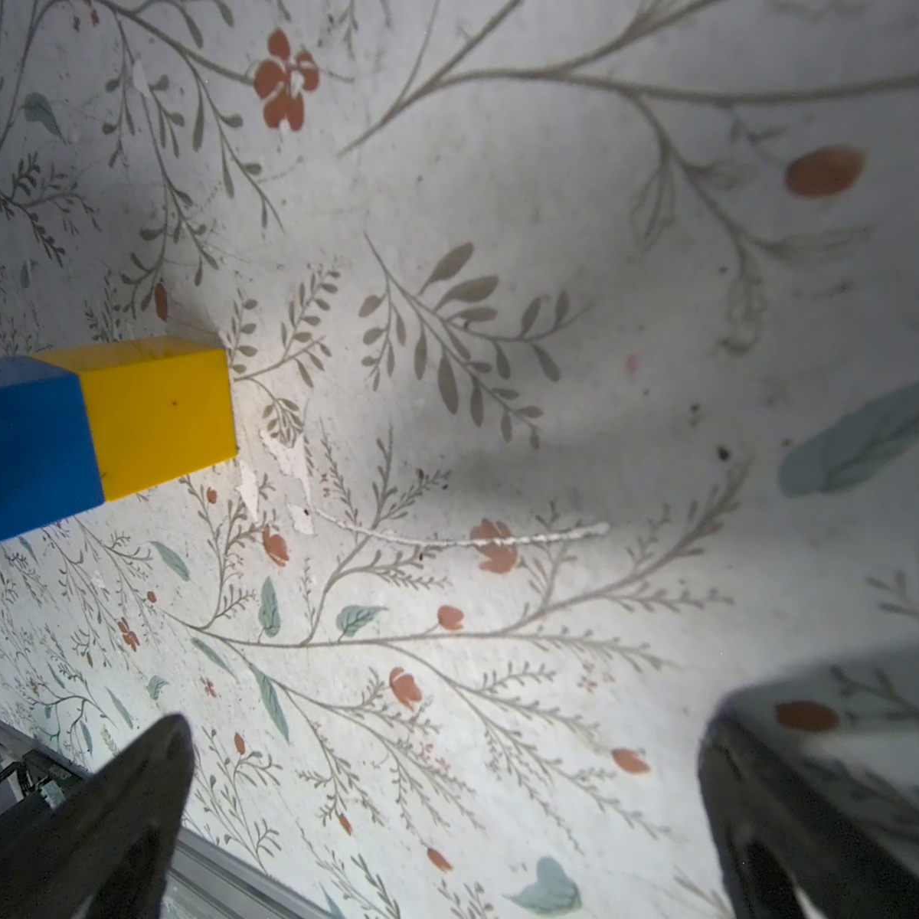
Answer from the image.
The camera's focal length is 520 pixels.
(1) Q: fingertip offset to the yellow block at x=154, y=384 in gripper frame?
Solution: 7.9 cm left, 4.2 cm up, 6.5 cm forward
